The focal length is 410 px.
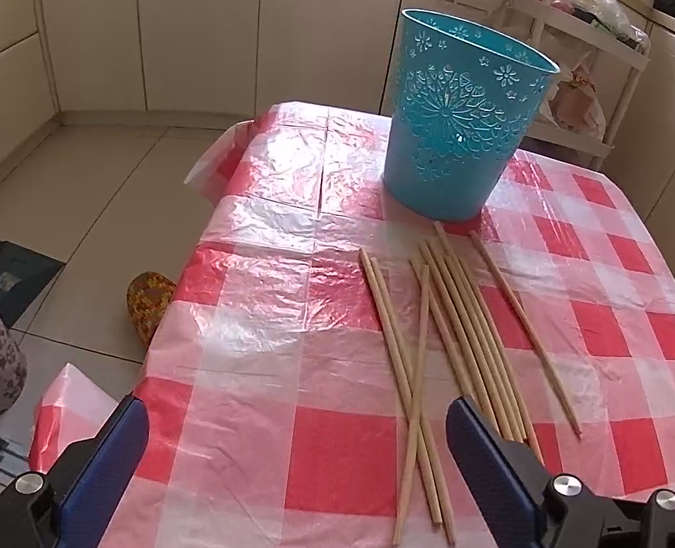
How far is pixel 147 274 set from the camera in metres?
0.697

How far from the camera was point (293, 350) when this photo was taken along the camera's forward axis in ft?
0.754

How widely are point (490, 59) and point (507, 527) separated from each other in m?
0.258

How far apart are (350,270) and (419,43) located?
17.4 cm

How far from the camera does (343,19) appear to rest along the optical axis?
0.935m

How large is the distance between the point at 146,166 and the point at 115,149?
172 mm

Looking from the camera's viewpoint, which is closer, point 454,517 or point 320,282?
point 454,517

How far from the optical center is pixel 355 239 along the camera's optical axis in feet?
1.017

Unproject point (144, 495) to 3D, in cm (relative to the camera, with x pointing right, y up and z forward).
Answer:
(-8.8, -10.4, 15.3)

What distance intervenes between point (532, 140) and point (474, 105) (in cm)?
84.0

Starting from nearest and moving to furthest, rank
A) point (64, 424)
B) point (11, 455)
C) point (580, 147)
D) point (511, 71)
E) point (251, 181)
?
1. point (64, 424)
2. point (511, 71)
3. point (251, 181)
4. point (11, 455)
5. point (580, 147)

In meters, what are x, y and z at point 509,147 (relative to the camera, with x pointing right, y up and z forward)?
(0.139, 0.101, 0.292)

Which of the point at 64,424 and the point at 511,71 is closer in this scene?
the point at 64,424

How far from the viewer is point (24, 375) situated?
0.566 m

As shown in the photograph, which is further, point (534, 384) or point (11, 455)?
point (11, 455)

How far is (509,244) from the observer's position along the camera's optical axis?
13.50 inches

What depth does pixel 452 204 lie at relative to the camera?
332 mm

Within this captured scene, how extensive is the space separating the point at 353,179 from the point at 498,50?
0.190 m

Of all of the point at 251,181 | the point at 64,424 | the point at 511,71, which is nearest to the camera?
the point at 64,424

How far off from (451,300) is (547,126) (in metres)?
0.801

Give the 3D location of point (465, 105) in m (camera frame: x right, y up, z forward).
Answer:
(0.093, 0.119, 0.262)

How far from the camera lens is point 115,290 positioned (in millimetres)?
755

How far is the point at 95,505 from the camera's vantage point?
2.69 inches
